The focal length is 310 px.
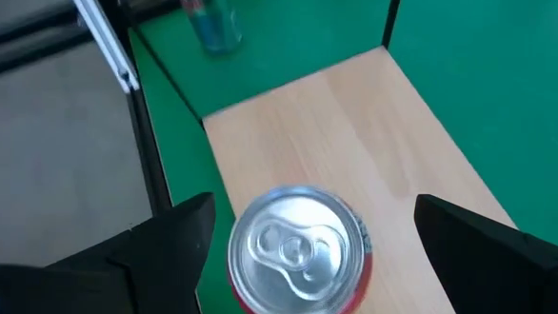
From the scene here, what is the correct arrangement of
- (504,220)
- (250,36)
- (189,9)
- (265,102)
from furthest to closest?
(250,36) → (189,9) → (265,102) → (504,220)

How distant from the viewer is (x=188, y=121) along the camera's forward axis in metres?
0.360

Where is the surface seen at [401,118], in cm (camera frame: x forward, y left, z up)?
(27.9, -11.2, 3.5)

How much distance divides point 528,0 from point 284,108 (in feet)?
1.108

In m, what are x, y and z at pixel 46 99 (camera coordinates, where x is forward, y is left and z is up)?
(1.435, 1.076, 0.266)

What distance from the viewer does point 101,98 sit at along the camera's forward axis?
4.574 ft

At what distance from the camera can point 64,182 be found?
125.3cm

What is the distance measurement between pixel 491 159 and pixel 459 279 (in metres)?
0.267

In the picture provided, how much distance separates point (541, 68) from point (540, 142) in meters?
0.093

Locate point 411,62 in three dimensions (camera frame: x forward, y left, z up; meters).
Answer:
(0.352, -0.154, 0.110)

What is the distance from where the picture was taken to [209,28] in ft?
1.216

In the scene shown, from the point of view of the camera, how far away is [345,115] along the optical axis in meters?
0.292

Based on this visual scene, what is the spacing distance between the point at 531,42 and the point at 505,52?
0.033 metres

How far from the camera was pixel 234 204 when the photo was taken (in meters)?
0.275

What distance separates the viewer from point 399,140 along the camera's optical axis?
0.886 feet

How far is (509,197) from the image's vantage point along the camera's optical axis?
0.279 m

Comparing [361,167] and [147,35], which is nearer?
[361,167]

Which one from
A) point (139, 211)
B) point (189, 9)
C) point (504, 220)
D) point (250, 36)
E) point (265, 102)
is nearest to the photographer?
point (504, 220)

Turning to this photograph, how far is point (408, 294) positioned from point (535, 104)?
0.248 m

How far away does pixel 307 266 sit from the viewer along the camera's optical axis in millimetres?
113

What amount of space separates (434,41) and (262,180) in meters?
0.268

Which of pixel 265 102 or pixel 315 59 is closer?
pixel 265 102

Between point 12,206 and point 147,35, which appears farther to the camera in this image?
point 12,206
